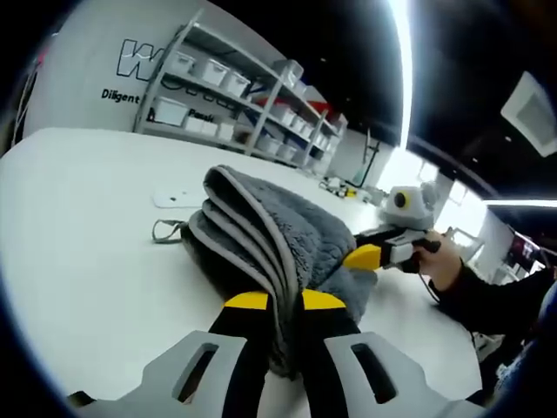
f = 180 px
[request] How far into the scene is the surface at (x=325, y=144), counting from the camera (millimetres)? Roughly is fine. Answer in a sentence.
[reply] It's roughly 4124 millimeters from the lens.
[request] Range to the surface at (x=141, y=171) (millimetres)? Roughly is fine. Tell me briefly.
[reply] 276 millimeters, roughly.
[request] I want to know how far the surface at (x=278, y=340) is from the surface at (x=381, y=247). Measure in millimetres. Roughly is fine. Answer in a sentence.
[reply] I'd say 155 millimeters.
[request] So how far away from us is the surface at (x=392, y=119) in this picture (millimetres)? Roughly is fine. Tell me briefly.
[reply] Looks like 3703 millimeters.
